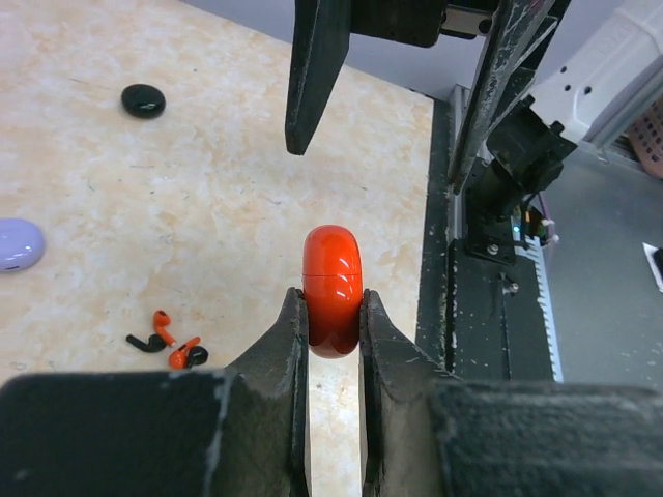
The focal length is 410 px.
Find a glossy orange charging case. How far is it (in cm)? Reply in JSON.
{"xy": [333, 259], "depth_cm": 13.2}
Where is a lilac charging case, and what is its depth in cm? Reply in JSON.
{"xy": [22, 238], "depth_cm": 33.4}
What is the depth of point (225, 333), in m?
0.36
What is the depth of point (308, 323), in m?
0.13
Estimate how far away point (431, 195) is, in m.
0.57
